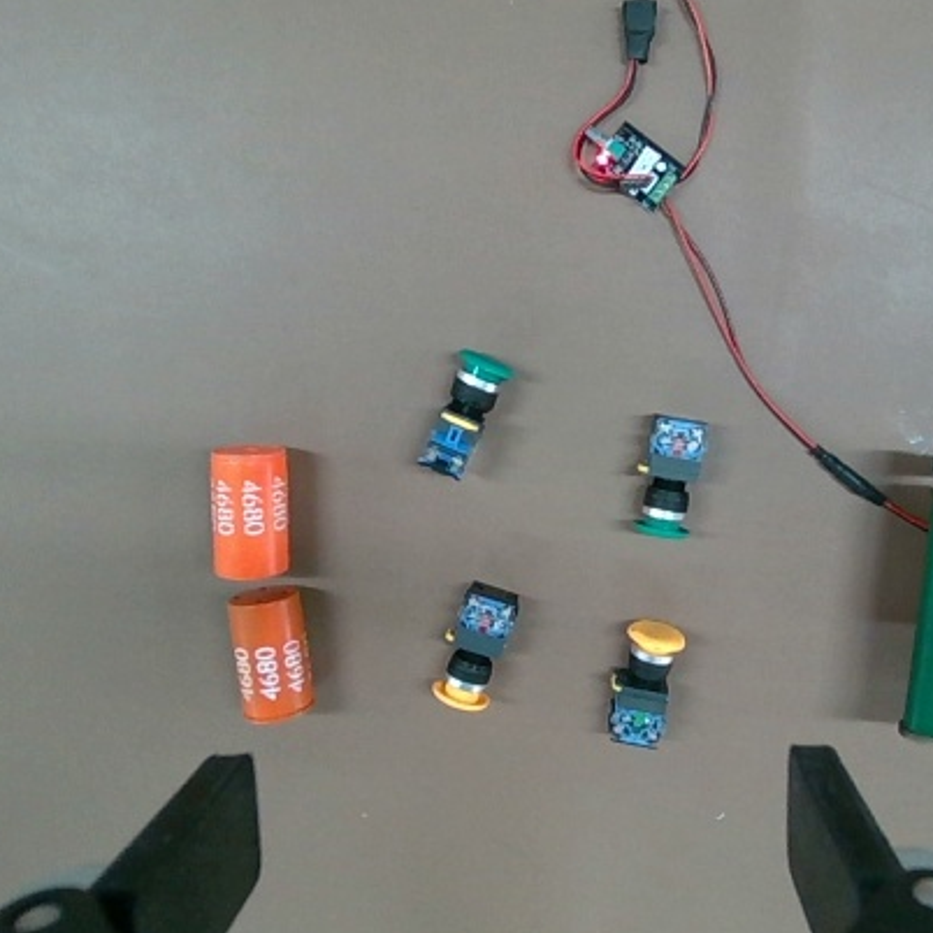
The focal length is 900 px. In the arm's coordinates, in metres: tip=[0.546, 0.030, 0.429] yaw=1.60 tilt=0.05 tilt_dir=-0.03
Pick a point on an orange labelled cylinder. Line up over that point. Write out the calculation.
Orange labelled cylinder: at (249, 476)
Spot straight below the gripper: (572, 435)
Gap right in the image ≈ -0.202 m
Gap up in the image ≈ -0.016 m
Image right, in the arm's axes = (cos(yaw), sin(yaw)) = (cos(1.60), sin(1.60)) = (-0.029, 1.000)
Image up, in the arm's axes = (-sin(yaw), cos(yaw)) = (-1.000, -0.029)
Move = gap right · image right + gap up · image up = -0.202 · (-0.029, 1.000) + (-0.016) · (-1.000, -0.029) = (0.022, -0.202) m
Goal = tip + move = (0.546, 0.030) + (0.022, -0.202) = (0.568, -0.172) m
Length of the move = √(0.022² + (-0.202)²) = 0.203 m
Already lined up (within 0.02 m)? 0.203 ≥ 0.02, so no
